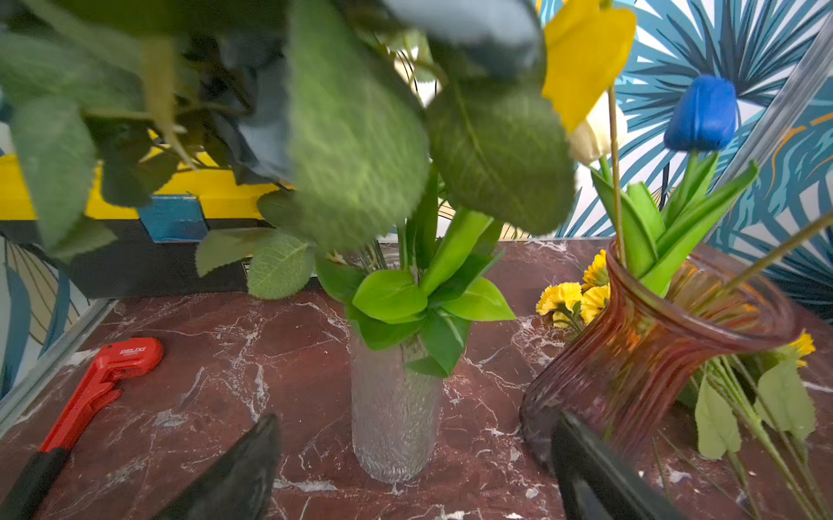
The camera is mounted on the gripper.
> Quick check: fingertips to the red wrench seen at (128, 358), along the approach axis, how far?
7.0 in
> Quick check: fingertips to the amber ribbed vase seen at (617, 376), along the approach axis, how far?
3.7 in
> The amber ribbed vase seen at (617, 376) is on the left or the right of the end effector?
Right
> does the gripper need to shift right to line up with the red wrench seen at (128, 358)
True or false?
False
